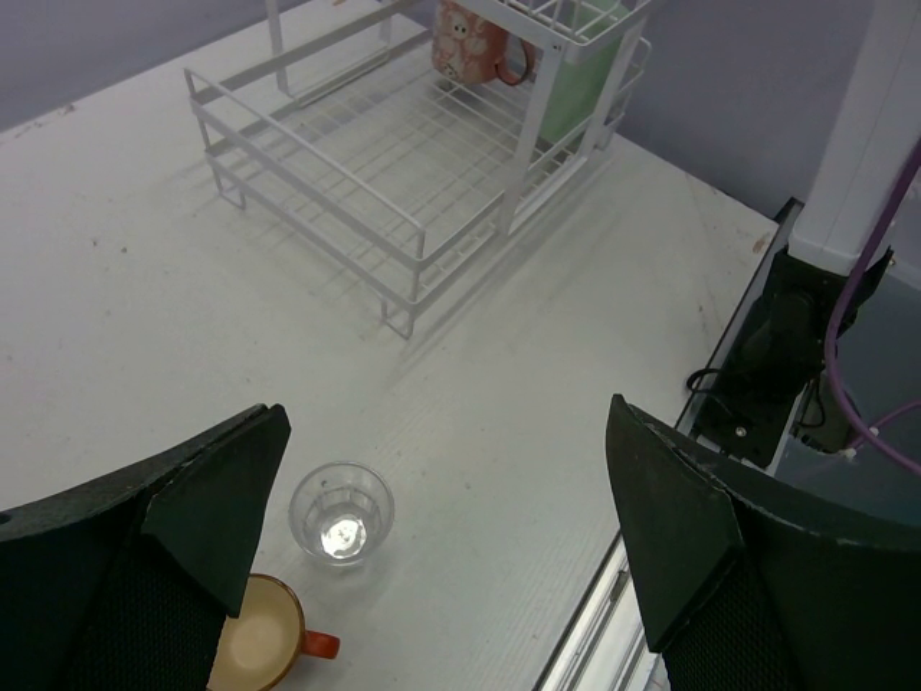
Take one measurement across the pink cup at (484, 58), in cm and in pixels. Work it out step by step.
True span: about 11.6 cm
Edge pixels: (433, 31), (522, 78)
Span in pixels = sqrt((522 - 433)^2 + (78 - 31)^2) = 101 px
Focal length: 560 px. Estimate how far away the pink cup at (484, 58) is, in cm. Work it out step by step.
Depth = focal length * true span / span in pixels = 560 * 11.6 / 101 = 64.3 cm
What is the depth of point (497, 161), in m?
0.66
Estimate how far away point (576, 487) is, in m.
0.45
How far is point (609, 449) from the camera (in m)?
0.15
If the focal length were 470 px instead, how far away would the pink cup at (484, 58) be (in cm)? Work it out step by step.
Depth = focal length * true span / span in pixels = 470 * 11.6 / 101 = 54.0 cm
